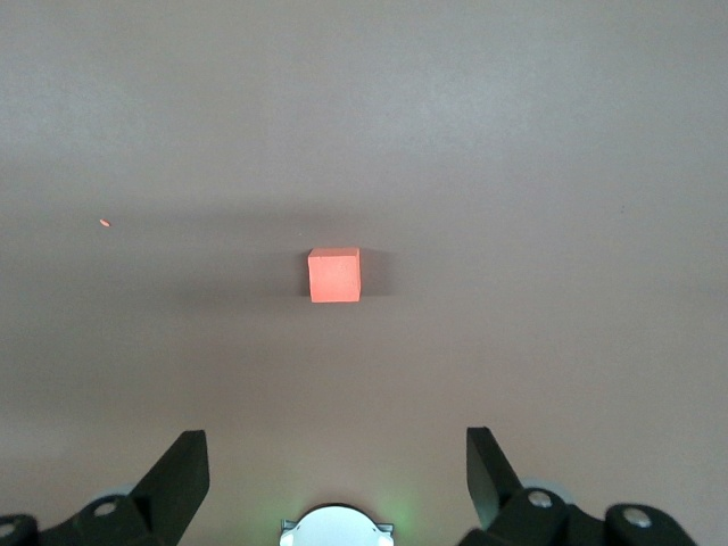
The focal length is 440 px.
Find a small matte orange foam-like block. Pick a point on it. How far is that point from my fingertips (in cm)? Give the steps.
Where the fingertips would meet: pixel (337, 435), depth ≈ 16.4 cm
Small matte orange foam-like block: pixel (334, 278), depth ≈ 55.2 cm
Ahead = object depth - fingertip depth = 55.2 - 16.4 = 38.8 cm
Right of the fingertips ≈ -2.9 cm
Down from the fingertips ≈ -5.6 cm
Total distance = √(ahead² + right² + down²) = √(38.8² + (-2.9)² + (-5.6)²) = 39.3 cm
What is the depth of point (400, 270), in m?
0.61
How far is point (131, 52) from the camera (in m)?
0.54
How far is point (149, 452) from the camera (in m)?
0.70
